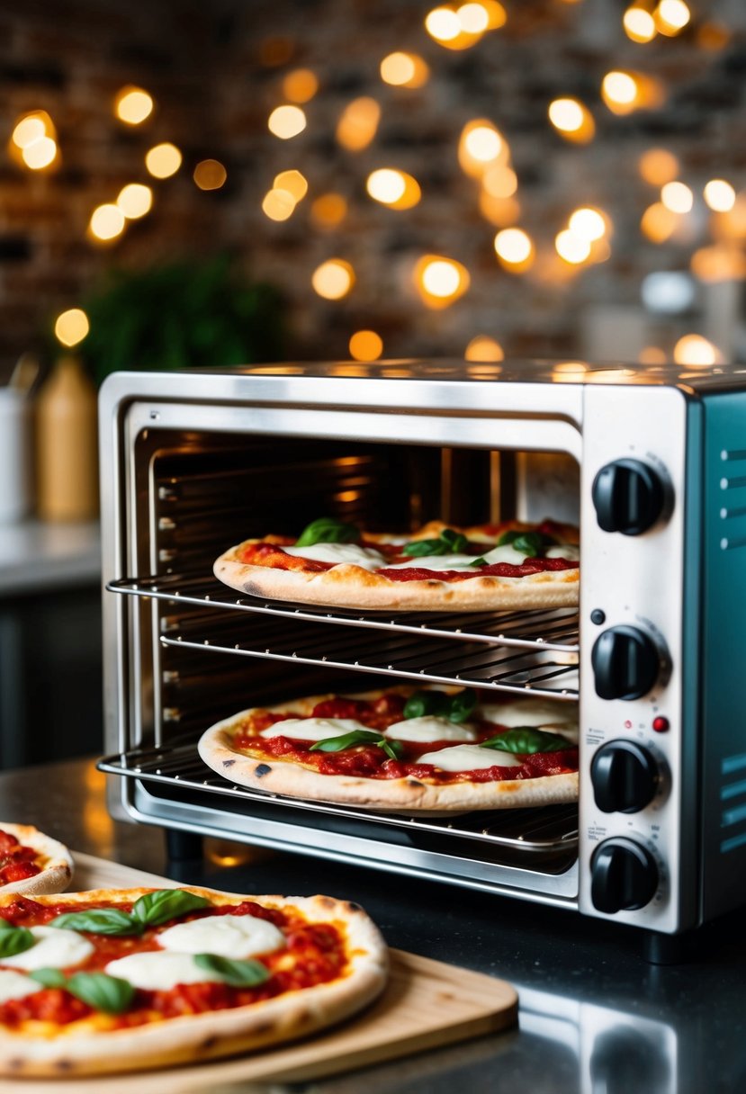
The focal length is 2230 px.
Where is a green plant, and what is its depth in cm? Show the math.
Pixel: (181, 319)
Opposite edges: (91, 324), (282, 313)
Apparent size = sqrt((282 - 91)**2 + (324 - 313)**2) = 191 px
Physical size ~ 29.1 cm
Distance from the camera = focal length * physical size / apparent size = 2230 * 29.1 / 191 = 339.8 cm
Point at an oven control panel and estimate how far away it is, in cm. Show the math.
Pixel: (633, 657)
Opposite edges: (633, 390), (633, 923)
Apparent size = 923 - 390 = 533 px
Physical size ~ 32.9 cm
Distance from the camera = focal length * physical size / apparent size = 2230 * 32.9 / 533 = 137.6 cm
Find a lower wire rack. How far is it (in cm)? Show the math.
Pixel: (468, 825)
Opposite edges: (101, 763), (577, 841)
Apparent size = sqrt((577 - 101)**2 + (841 - 763)**2) = 482 px
Physical size ~ 33.4 cm
Distance from the camera = focal length * physical size / apparent size = 2230 * 33.4 / 482 = 154.5 cm
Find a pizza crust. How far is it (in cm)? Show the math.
Pixel: (364, 786)
Opposite edges: (197, 748), (574, 800)
Apparent size = sqrt((574 - 197)**2 + (800 - 748)**2) = 381 px
Physical size ~ 25.4 cm
Distance from the camera = focal length * physical size / apparent size = 2230 * 25.4 / 381 = 148.7 cm
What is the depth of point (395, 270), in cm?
386.2
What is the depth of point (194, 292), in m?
3.400
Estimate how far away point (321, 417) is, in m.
1.540
